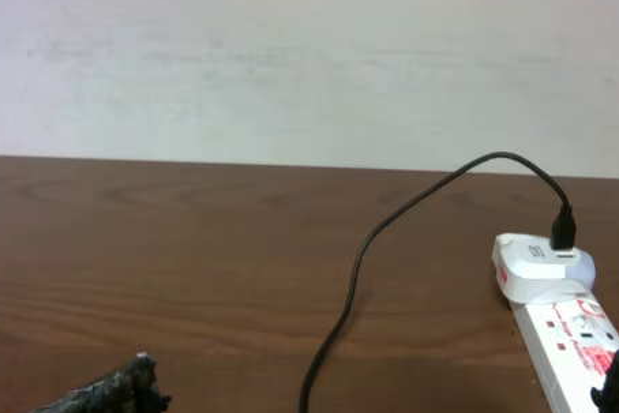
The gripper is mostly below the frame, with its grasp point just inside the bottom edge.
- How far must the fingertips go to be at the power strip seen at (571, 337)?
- The straight-line distance between the gripper tips and the power strip seen at (571, 337) is 25.0 centimeters.
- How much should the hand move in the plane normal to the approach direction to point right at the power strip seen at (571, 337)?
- The alignment correction needed for the power strip seen at (571, 337) in gripper coordinates is 13.6 centimeters right and 11.6 centimeters down.
